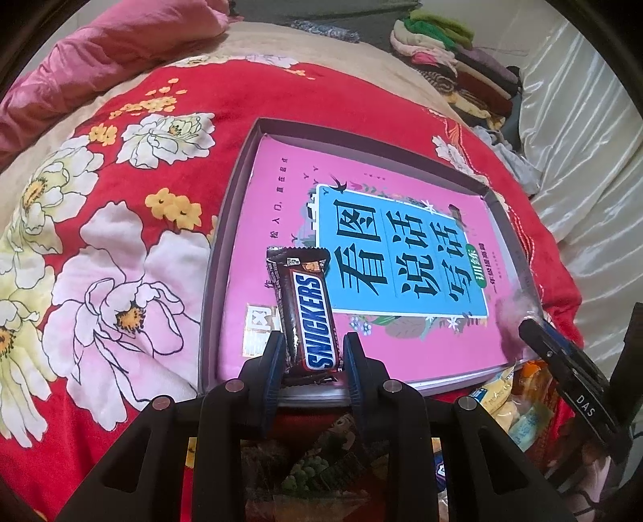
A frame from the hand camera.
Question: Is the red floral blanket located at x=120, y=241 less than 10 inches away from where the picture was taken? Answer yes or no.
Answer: Yes

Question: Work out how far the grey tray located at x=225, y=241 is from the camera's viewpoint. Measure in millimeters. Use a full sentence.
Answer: Measured from the camera, the grey tray located at x=225, y=241 is 142 millimeters away.

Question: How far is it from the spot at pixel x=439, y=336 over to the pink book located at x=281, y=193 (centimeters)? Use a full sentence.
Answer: The spot at pixel x=439, y=336 and the pink book located at x=281, y=193 sit about 16.7 centimeters from each other.

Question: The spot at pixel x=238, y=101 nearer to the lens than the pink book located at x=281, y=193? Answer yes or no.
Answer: No

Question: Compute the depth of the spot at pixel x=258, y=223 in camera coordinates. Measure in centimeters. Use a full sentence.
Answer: The spot at pixel x=258, y=223 is at a depth of 17.1 centimeters.

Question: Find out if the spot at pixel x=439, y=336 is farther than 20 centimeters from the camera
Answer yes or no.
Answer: No

